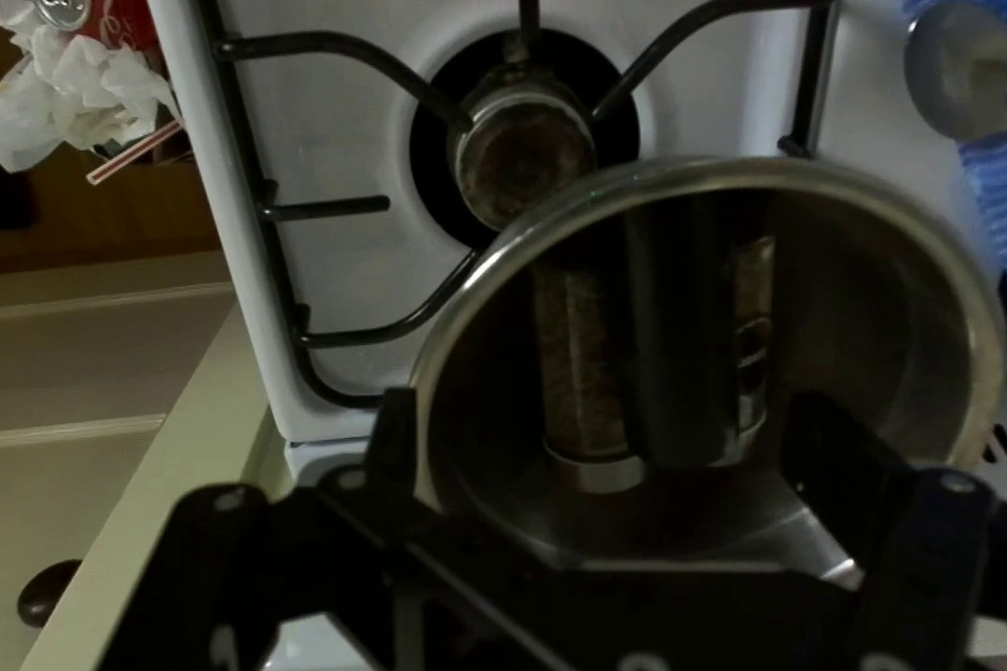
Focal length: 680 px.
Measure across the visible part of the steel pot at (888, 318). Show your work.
Physical size ≈ 16.3 cm
Edges: (418, 355), (1005, 372)
Size in the image = sqrt((1005 - 418)^2 + (372 - 355)^2) = 587 px
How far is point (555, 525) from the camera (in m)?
0.26
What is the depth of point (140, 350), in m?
1.02
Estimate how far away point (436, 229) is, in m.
0.31
